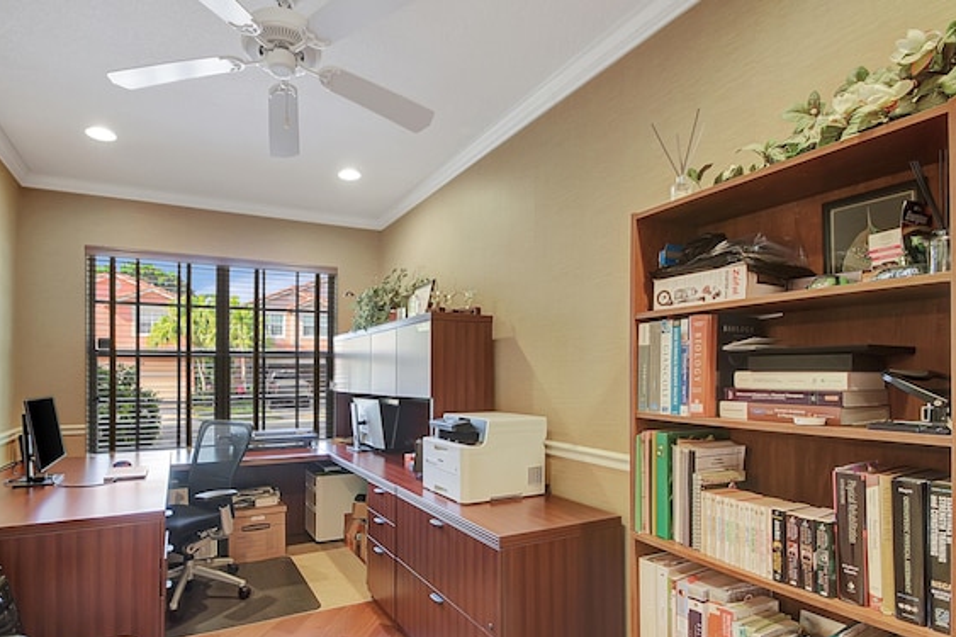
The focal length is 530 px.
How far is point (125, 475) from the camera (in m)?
3.146
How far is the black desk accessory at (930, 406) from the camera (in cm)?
114.2
